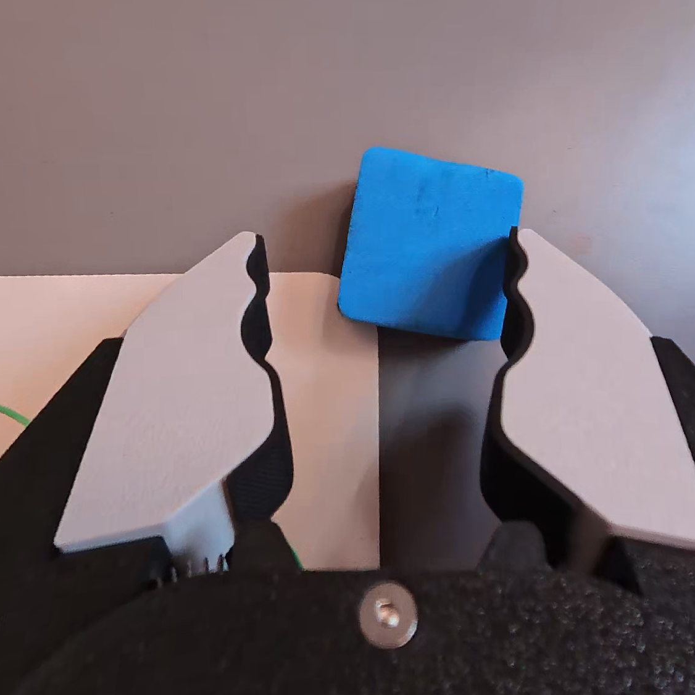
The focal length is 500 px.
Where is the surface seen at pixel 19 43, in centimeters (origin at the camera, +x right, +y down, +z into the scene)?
(-11.4, -10.8, 16.8)

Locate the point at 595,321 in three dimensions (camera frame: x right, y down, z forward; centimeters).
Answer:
(4.7, -0.6, 9.0)

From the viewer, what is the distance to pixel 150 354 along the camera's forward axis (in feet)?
0.297

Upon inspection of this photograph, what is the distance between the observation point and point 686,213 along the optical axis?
0.497 ft

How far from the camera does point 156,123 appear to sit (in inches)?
6.49

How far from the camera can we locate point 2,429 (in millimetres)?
171

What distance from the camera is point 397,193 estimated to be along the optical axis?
136mm

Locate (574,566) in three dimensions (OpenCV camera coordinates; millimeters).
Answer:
(31, 28, 71)

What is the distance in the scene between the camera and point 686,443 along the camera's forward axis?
0.230 ft

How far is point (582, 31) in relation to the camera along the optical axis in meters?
0.152

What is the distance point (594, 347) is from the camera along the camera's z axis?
8.6 centimetres

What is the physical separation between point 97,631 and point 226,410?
0.031 meters

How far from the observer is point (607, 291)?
96mm

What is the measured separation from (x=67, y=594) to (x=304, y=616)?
27mm
